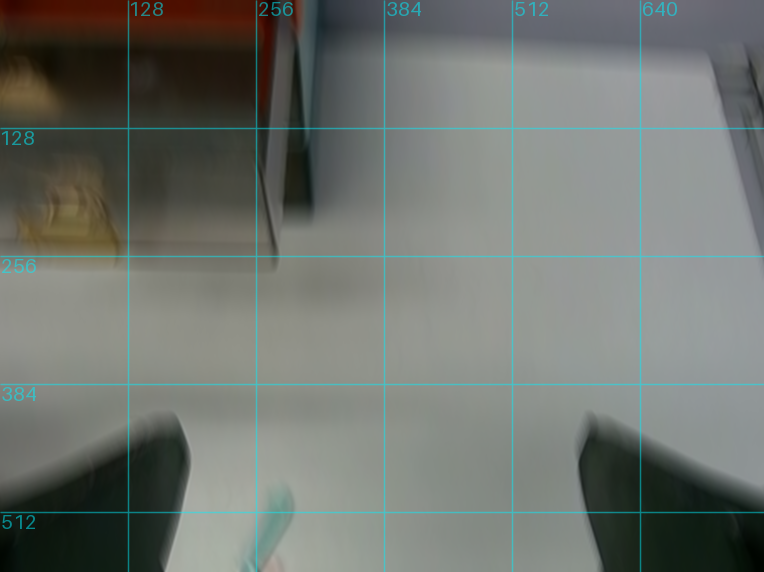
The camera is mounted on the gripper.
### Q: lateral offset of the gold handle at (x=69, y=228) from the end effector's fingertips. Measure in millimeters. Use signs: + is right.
-122

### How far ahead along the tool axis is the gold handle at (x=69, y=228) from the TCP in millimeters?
122

